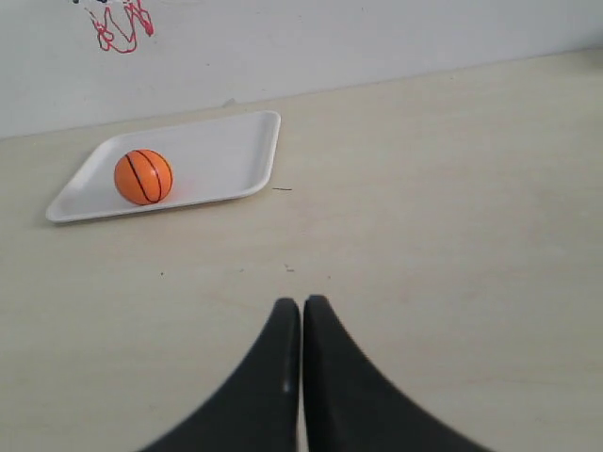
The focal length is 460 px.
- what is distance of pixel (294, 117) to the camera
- 627 mm.
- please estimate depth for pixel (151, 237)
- 464 mm.
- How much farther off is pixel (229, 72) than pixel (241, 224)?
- 217 mm.
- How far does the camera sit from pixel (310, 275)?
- 378 mm.
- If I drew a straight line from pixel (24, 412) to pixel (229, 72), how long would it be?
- 489 mm.
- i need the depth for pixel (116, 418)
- 307 mm.
